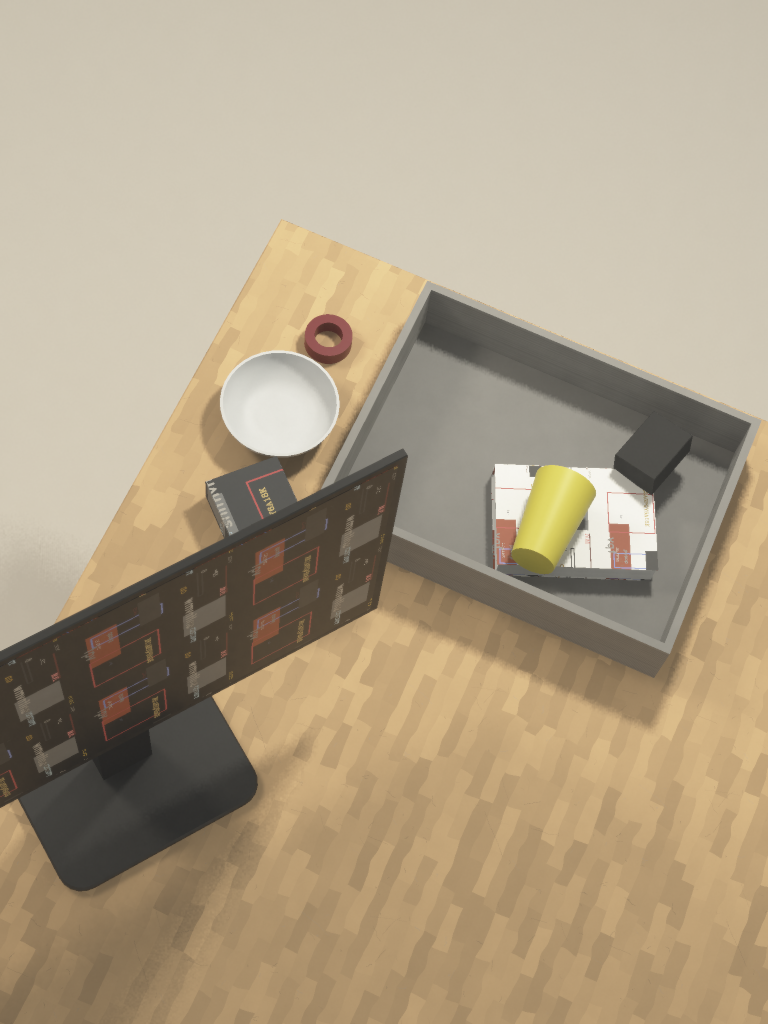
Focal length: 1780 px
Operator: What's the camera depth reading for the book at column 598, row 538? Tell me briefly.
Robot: Roughly 192 centimetres.
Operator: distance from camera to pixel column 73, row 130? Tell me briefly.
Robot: 310 centimetres.
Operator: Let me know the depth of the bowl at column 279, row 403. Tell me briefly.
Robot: I'd say 199 centimetres.
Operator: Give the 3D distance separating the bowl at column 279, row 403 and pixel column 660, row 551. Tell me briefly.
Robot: roughly 45 centimetres
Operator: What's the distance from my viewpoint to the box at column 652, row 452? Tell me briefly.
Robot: 193 centimetres from the camera.
